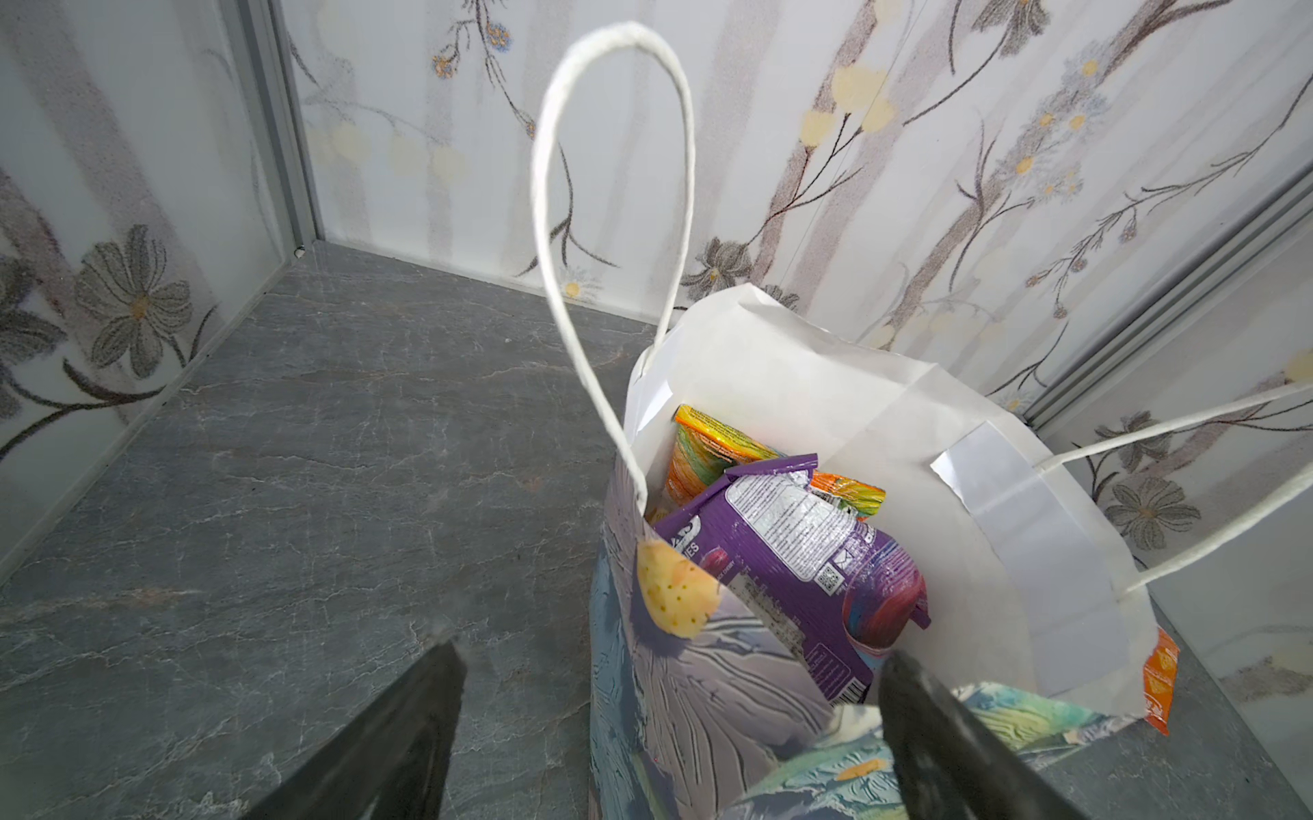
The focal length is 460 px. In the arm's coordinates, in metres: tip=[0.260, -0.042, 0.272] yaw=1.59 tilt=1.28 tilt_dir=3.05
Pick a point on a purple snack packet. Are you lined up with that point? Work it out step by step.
Purple snack packet: pixel (795, 547)
Going straight down, the gripper lands: below the image
Gap right in the image ≈ 0.106 m
Gap up in the image ≈ 0.093 m
Image right, in the arm's axes = (cos(yaw), sin(yaw)) = (cos(1.59), sin(1.59)) = (-0.019, 1.000)
Image up, in the arm's axes = (-sin(yaw), cos(yaw)) = (-1.000, -0.019)
Move = gap right · image right + gap up · image up = 0.106 · (-0.019, 1.000) + 0.093 · (-1.000, -0.019) = (-0.095, 0.104) m
Goal = tip + move = (0.260, -0.042) + (-0.095, 0.104) = (0.165, 0.062) m
Distance to move = √((-0.095)² + 0.104²) = 0.141 m
Lined up (within 0.02 m)? 0.141 ≥ 0.02, so no
